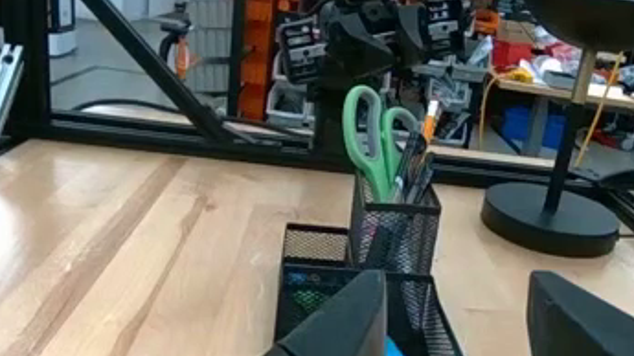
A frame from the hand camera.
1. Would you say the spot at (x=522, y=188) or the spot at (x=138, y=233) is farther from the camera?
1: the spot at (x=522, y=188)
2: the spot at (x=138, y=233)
1
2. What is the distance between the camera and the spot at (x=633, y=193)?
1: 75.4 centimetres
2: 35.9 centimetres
1
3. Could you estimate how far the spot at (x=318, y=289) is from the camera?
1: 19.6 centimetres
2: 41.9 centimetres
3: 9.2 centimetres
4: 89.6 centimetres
2
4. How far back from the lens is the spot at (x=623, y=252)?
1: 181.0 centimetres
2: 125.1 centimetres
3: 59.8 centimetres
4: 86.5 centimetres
3
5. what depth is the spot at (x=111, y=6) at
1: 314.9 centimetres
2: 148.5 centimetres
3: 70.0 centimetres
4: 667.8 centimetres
3
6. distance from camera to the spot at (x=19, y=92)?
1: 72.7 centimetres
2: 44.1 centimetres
1
